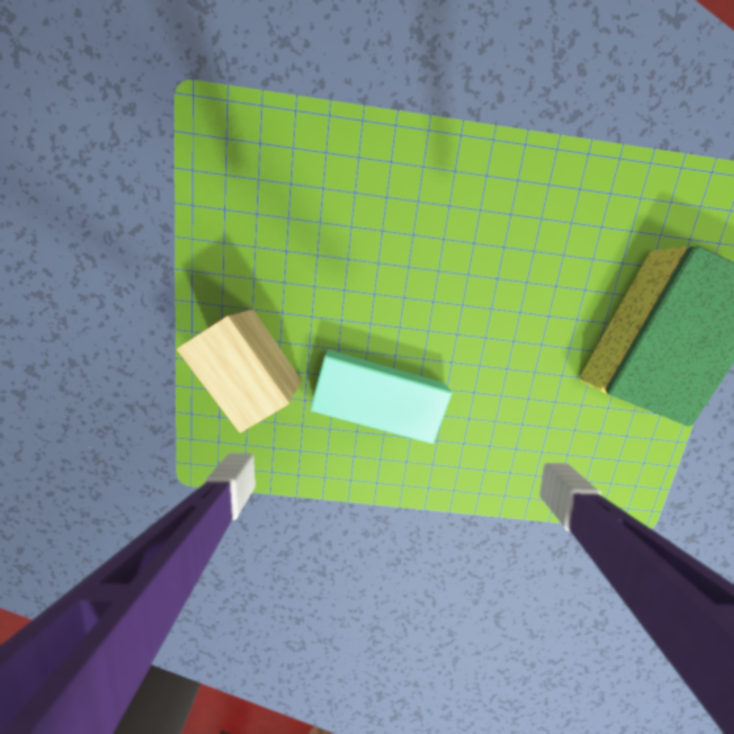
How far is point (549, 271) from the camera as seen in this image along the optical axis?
214 millimetres

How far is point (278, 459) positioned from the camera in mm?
241

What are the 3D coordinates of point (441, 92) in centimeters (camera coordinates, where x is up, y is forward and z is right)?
(14.8, 19.0, 4.0)

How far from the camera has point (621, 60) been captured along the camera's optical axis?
0.618ft

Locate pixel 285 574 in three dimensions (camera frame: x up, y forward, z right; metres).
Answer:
(-0.156, 0.264, -0.061)

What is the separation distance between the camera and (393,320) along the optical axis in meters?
0.22

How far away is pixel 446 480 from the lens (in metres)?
0.25

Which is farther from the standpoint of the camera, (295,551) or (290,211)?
(295,551)

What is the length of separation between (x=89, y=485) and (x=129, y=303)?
0.13m

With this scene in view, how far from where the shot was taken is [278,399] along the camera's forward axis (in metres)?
0.19

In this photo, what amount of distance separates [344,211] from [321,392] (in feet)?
0.35

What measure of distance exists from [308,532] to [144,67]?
29.6cm

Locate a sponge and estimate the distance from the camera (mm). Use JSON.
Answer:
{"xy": [670, 334], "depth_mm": 192}

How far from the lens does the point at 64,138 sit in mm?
193

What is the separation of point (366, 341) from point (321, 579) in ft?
0.61

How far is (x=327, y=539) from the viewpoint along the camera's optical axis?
25.7 centimetres

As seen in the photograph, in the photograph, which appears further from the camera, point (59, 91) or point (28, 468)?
point (28, 468)

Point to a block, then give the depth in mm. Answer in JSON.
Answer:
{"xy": [380, 396], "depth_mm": 209}

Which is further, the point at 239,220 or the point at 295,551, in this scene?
the point at 295,551
